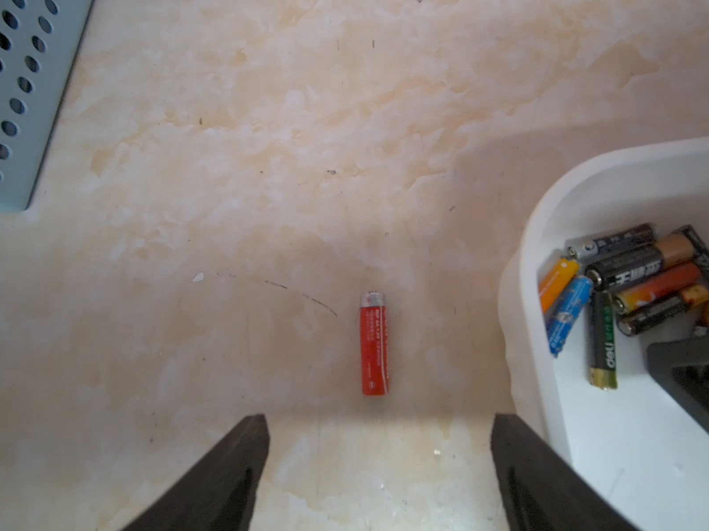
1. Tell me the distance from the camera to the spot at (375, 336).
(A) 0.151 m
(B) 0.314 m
A
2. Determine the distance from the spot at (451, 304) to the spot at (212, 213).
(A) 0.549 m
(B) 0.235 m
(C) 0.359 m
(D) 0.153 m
D
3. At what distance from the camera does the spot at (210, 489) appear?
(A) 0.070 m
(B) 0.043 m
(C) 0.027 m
A
